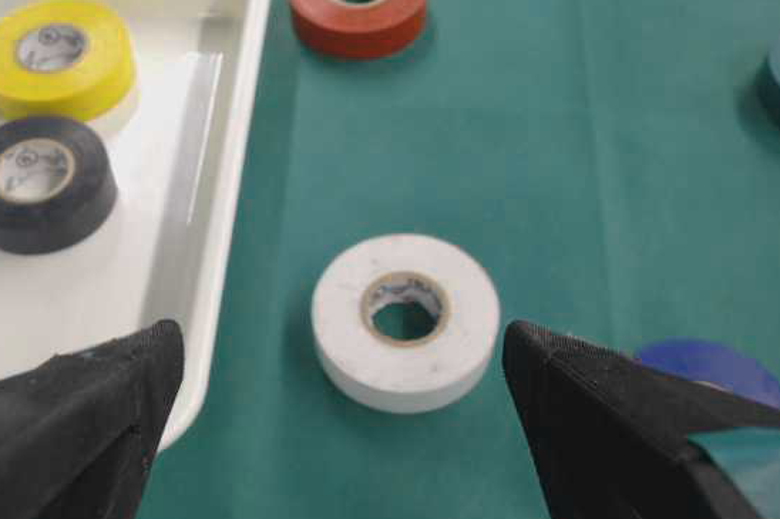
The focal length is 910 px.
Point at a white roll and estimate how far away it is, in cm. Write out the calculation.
Location: (407, 377)
Edge pixels: (313, 324), (498, 324)
Apparent size = 498 - 313 = 185 px
Actual size ~ 7.5 cm
Distance = focal length * actual size / apparent size = 910 * 7.5 / 185 = 36.9 cm
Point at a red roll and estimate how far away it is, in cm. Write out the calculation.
Location: (350, 14)
Edge pixels: (292, 15), (426, 15)
Apparent size = 426 - 292 = 134 px
Actual size ~ 7.0 cm
Distance = focal length * actual size / apparent size = 910 * 7.0 / 134 = 47.5 cm
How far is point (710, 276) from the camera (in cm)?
39.8
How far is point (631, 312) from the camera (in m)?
0.389
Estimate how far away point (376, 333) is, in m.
0.369
